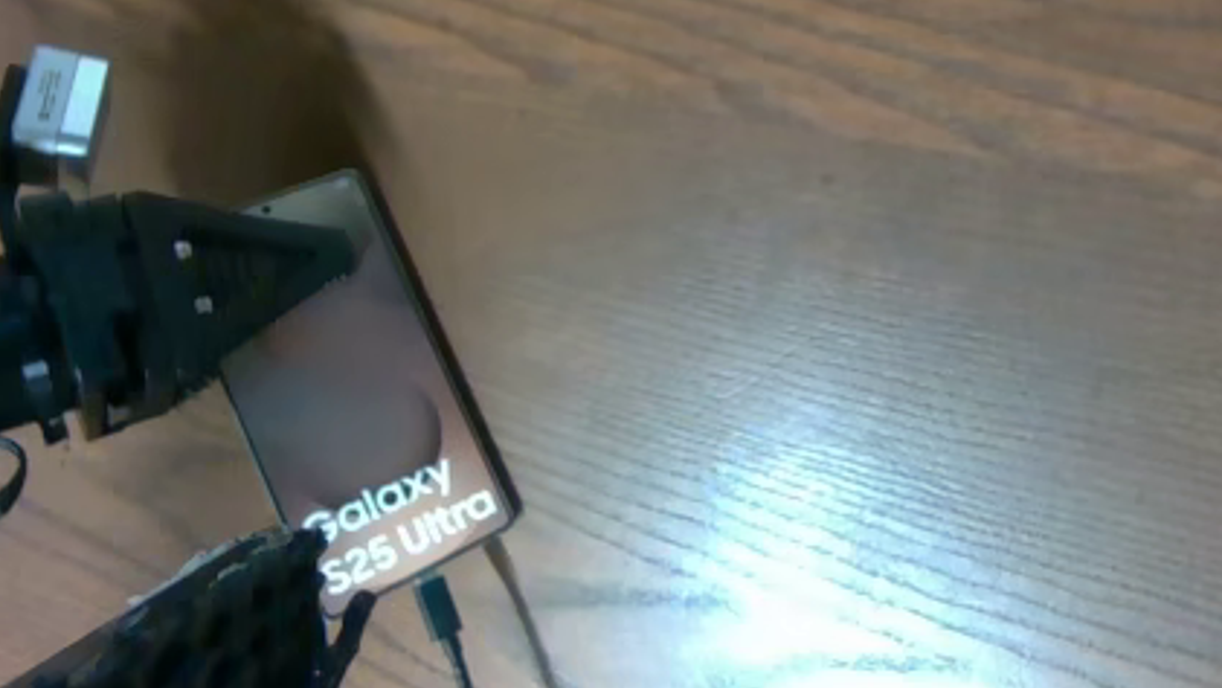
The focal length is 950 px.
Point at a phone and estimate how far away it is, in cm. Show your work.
Position in the image: (372, 448)
Edge pixels: (244, 433), (444, 339)
Apparent span = sqrt((444 - 244)**2 + (433 - 339)**2) = 221 px
Actual span ~ 8.6 cm
Distance from the camera = focal length * actual span / apparent span = 950 * 8.6 / 221 = 37.0 cm
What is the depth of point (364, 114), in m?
0.396
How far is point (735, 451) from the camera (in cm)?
35.4
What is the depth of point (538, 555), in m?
0.382
